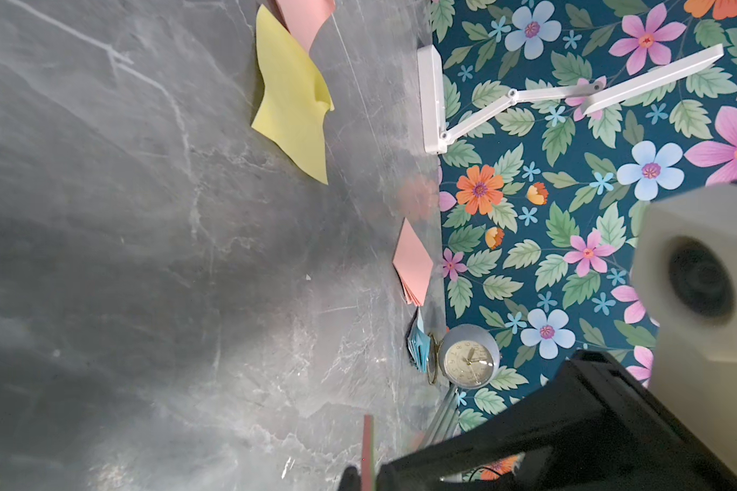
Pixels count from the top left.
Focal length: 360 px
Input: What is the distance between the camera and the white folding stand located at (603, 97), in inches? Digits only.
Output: 18.4
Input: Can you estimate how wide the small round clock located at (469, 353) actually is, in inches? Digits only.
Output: 3.4
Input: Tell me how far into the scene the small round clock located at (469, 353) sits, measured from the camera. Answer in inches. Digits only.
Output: 20.6
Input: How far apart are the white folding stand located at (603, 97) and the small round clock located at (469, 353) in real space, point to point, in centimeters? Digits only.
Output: 36.4
